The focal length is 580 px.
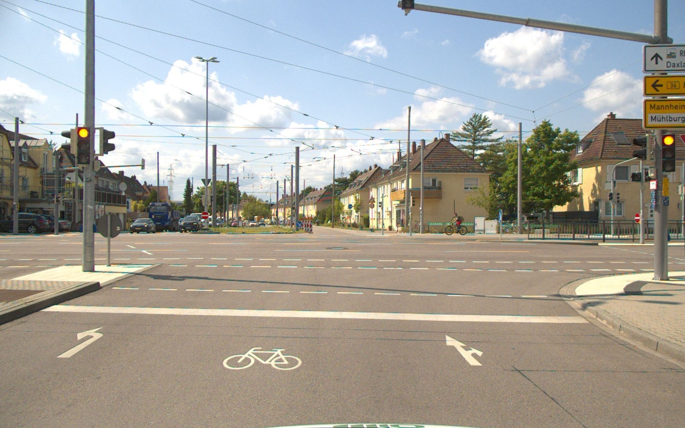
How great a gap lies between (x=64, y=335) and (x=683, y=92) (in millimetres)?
12995

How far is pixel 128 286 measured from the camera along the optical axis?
11.1m

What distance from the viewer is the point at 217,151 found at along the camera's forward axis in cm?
6021

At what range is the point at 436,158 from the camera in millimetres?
64592

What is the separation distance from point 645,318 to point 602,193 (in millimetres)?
44372

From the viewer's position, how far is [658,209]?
49.6m

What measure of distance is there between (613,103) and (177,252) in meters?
13.6

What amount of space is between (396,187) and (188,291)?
6092 centimetres

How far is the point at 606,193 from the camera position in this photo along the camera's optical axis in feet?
161

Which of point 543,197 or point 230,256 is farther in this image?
point 543,197

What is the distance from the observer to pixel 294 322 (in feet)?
26.3

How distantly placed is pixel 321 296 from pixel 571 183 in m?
48.7

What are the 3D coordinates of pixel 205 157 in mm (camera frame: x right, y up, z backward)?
(-12121, 4268, -48941)

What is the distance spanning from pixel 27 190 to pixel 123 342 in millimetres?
58570

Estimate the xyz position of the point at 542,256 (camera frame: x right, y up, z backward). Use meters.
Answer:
(6.21, -1.41, -18.38)

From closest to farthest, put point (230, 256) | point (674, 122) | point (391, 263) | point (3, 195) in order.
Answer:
point (674, 122)
point (391, 263)
point (230, 256)
point (3, 195)

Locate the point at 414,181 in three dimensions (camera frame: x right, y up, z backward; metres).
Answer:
(7.27, 3.08, -63.15)

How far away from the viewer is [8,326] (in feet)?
23.6

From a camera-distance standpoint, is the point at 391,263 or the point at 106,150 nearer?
the point at 106,150

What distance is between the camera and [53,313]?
8.10 meters

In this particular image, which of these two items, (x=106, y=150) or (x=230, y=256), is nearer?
(x=106, y=150)

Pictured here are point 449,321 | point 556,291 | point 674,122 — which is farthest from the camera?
point 674,122

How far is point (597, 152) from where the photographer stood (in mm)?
49902
